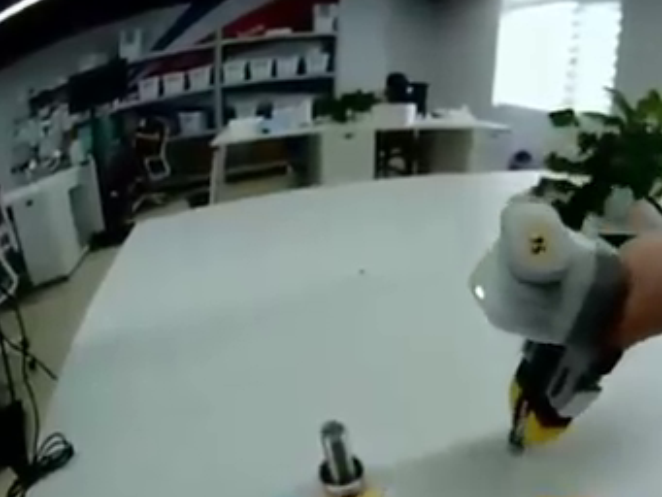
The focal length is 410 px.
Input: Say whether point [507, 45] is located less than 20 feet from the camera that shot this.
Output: Yes
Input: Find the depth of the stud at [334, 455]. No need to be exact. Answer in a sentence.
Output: The photo places the stud at [334, 455] at a depth of 1 foot.
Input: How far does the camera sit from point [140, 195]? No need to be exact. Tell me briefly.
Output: Point [140, 195] has a depth from the camera of 14 feet.
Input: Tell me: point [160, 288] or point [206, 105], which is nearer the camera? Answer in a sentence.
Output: Looking at point [160, 288] and point [206, 105], the camera sits closer to point [160, 288].
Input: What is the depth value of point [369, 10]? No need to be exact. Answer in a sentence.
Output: In this image, the depth of point [369, 10] is roughly 16 feet.
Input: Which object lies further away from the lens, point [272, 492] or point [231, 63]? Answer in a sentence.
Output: Given point [272, 492] and point [231, 63], the farther one from the lens is point [231, 63].
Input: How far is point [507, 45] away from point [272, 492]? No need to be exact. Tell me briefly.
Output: Straight-line distance, point [507, 45] to point [272, 492]: 14 feet.
